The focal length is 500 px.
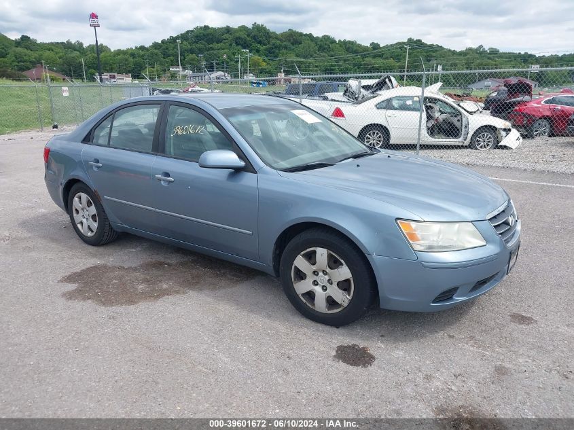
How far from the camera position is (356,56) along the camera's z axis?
138 feet

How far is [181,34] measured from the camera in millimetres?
68312

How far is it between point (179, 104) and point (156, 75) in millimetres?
42214

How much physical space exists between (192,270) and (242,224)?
104 cm

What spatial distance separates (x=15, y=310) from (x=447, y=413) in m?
3.14

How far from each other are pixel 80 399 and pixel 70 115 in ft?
76.4

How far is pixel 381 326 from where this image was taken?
3.50m

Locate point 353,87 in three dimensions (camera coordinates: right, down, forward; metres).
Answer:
(2.04, -3.90, 15.24)

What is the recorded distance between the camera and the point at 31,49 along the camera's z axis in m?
70.0

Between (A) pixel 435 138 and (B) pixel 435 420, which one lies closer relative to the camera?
(B) pixel 435 420

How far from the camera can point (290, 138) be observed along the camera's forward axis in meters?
4.16

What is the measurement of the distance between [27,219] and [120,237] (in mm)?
1640

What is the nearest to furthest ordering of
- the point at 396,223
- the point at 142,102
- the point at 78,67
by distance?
the point at 396,223
the point at 142,102
the point at 78,67

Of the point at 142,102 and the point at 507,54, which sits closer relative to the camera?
the point at 142,102

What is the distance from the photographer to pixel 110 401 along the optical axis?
8.79 feet

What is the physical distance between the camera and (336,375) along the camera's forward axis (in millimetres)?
2920

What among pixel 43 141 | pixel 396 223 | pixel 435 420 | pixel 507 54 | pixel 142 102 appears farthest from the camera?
pixel 507 54

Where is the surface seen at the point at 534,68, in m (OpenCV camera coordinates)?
(4.50, -2.66, 9.05)

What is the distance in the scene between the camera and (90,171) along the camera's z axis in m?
4.88

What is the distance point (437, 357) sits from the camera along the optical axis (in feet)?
10.2

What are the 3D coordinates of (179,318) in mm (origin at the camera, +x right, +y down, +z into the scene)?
(-783, 758, 3625)

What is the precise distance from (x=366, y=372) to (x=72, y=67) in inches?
2431

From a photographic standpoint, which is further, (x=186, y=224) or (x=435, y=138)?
(x=435, y=138)
